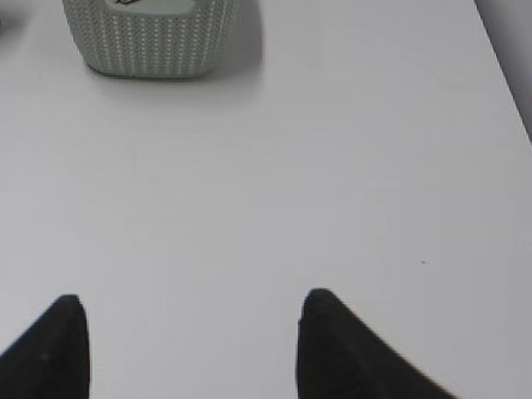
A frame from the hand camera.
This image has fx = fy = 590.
> Sideways distance, fingertips to the basket @ (159,40)?
0.023 m to the left
> Teleop check: in the wrist view, should I jog up or down to line up with the basket @ (159,40), and how far?
0.007 m up
> How far must I push the gripper forward so the fingertips line up with the basket @ (159,40)?
0.377 m
